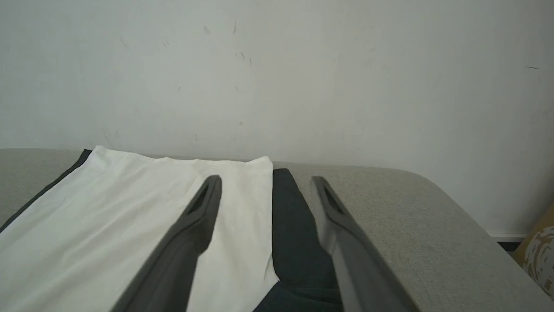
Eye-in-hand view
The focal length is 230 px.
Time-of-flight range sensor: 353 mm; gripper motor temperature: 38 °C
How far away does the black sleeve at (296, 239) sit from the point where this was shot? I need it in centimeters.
Approximately 29.2 centimetres.
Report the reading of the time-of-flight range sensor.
353 mm
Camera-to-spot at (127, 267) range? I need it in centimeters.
Approximately 24.0 centimetres.
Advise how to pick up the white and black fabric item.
Pinch a edge of the fabric gently and lift it slowly so it doesn't snag or stretch.
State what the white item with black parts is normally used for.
Wearing as clothing
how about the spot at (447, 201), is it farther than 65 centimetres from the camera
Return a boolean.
False
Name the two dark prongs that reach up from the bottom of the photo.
Gripper fingers
